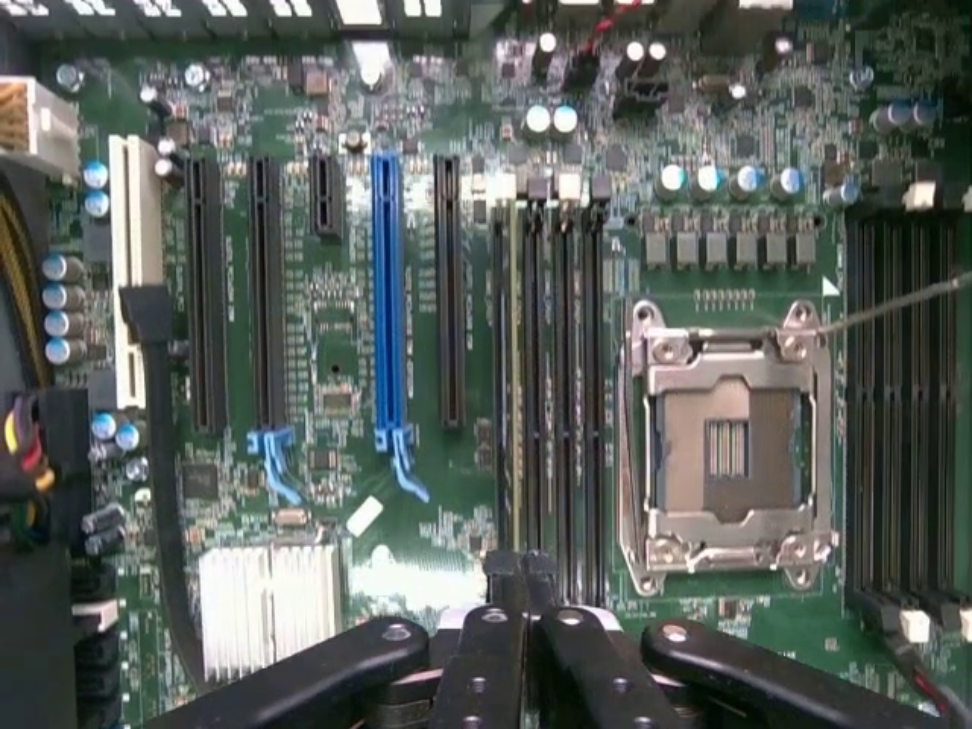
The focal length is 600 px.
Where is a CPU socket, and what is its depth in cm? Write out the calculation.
Location: (723, 467)
Endpoints: (720, 329), (727, 571)
Size in pixels = √((727 − 720)² + (571 − 329)²) = 242 px
Physical size ≈ 8.4 cm
Depth = focal length × physical size / size in pixels = 600 × 8.4 / 242 = 20.8 cm
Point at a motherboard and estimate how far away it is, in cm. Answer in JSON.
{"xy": [508, 284], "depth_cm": 20.6}
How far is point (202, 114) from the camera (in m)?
0.20
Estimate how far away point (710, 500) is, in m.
0.21
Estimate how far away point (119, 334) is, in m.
0.19
